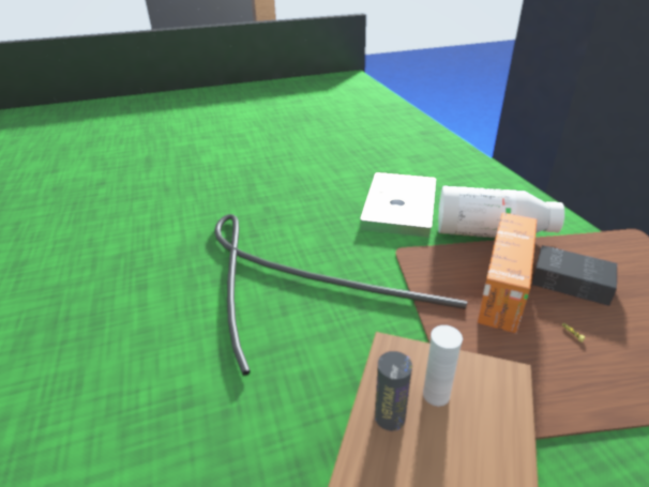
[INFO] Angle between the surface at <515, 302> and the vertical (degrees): 0
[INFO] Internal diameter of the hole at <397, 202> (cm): 2.0
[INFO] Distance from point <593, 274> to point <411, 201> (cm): 19.8
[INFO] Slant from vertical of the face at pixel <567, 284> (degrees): 0
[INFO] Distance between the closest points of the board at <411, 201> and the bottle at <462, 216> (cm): 0.7
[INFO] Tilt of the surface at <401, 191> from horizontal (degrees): 0
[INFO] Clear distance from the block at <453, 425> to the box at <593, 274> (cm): 13.5
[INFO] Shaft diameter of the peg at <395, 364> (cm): 1.8
